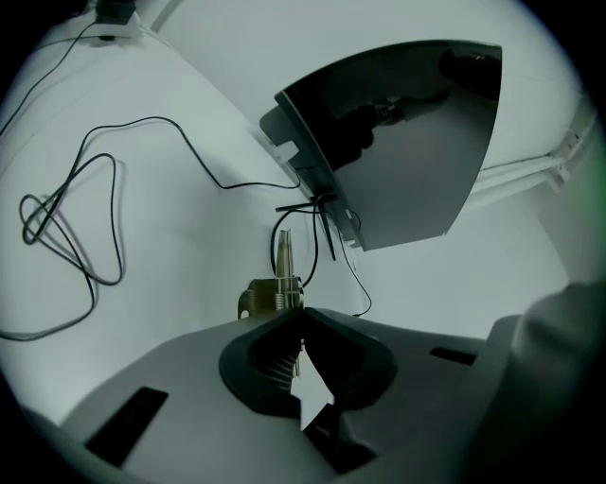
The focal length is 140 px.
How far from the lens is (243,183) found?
0.639 feet

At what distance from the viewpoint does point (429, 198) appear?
0.917 ft

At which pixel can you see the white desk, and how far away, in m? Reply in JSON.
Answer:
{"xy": [170, 247], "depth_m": 0.098}

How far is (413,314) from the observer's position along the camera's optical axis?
0.74 meters

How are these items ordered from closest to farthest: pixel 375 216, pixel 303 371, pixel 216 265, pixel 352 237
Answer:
pixel 216 265 < pixel 303 371 < pixel 375 216 < pixel 352 237

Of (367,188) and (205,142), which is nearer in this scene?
(205,142)

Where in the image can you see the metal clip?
(277,283)

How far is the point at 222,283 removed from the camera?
136 mm

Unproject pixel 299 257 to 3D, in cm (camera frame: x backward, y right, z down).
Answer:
(-29.3, -0.5, 3.7)

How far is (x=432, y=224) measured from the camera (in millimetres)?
380

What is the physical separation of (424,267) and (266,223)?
1.08m

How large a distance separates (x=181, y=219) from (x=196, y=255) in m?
0.04

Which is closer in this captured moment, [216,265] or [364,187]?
[216,265]

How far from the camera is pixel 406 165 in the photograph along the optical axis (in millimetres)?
216

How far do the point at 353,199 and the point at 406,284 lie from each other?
2.877 feet

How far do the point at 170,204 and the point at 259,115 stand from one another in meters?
0.28

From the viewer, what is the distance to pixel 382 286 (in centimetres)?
90.6

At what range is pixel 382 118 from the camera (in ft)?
0.50

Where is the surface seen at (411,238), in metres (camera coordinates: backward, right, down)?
(-0.480, 0.426, -0.003)
